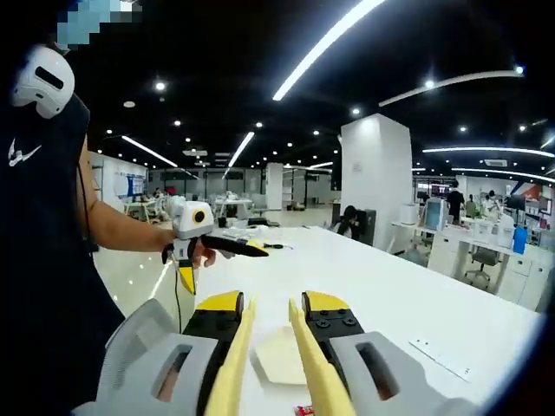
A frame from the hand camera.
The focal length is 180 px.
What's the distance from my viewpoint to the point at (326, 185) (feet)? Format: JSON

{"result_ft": 17.9}

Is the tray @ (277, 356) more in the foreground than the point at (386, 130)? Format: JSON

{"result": true}

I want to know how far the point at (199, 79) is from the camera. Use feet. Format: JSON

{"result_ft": 6.6}

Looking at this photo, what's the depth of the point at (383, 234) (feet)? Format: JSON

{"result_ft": 8.3}

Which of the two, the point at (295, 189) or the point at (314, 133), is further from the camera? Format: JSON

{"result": "point at (295, 189)"}

